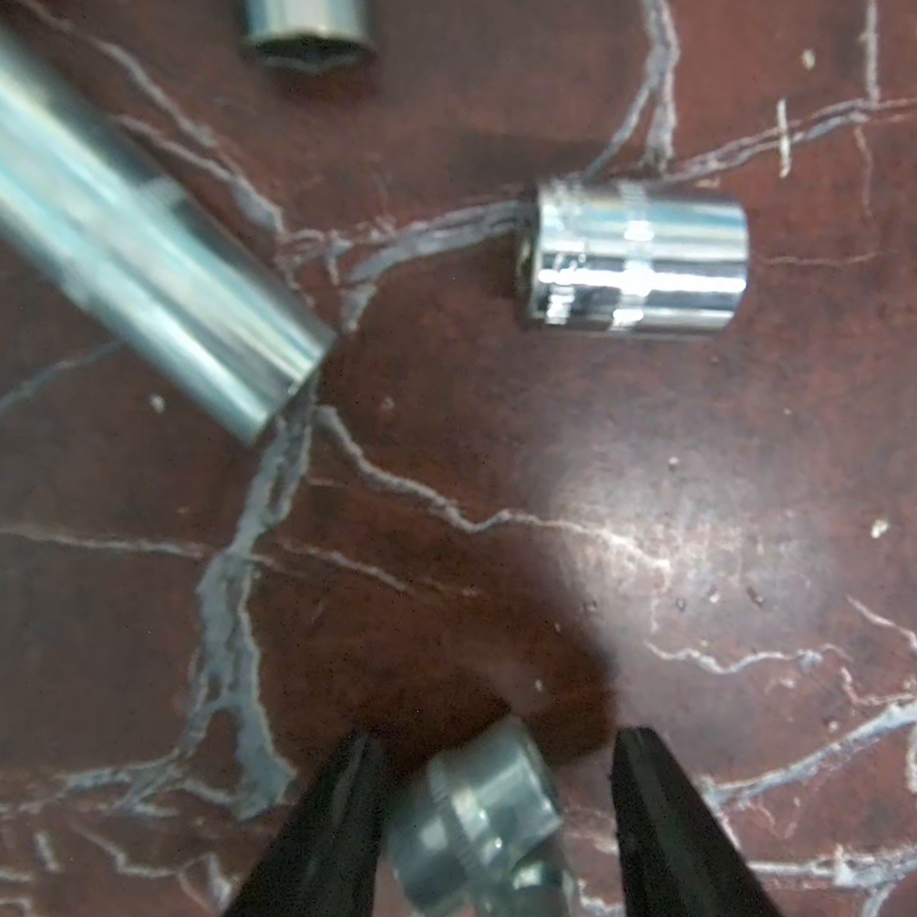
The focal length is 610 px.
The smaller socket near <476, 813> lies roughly 1.0 cm from the fingertips.
